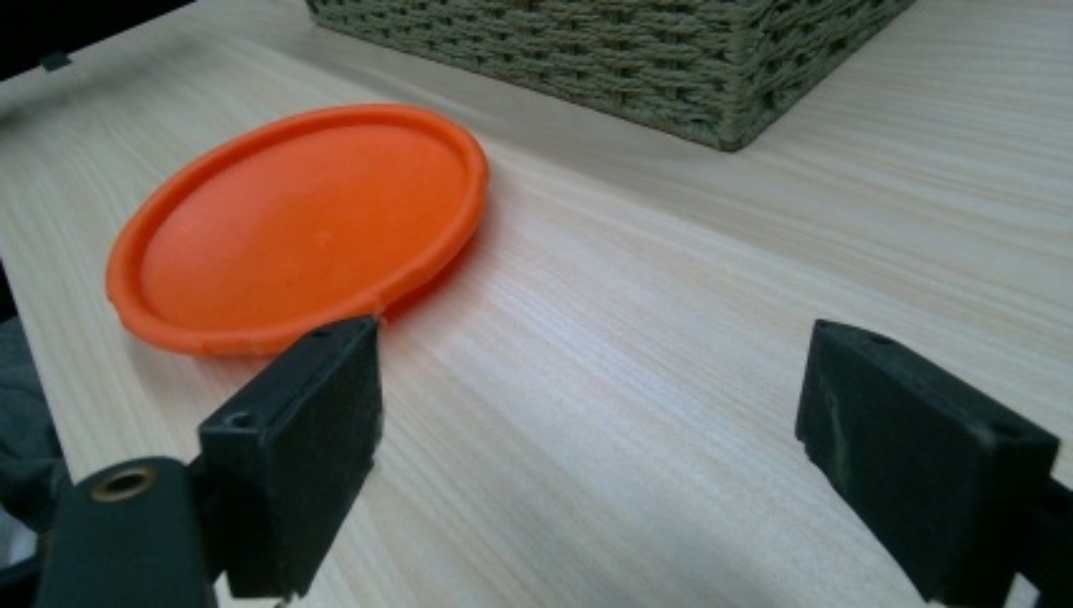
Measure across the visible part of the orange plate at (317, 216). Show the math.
Real size ≈ 14.8 cm
Edge pixels: (113, 299), (484, 157)
Size in the image = √((484 − 113)² + (299 − 157)²) = 397 px
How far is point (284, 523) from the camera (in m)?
0.063
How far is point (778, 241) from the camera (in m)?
0.187
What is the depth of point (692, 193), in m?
0.212
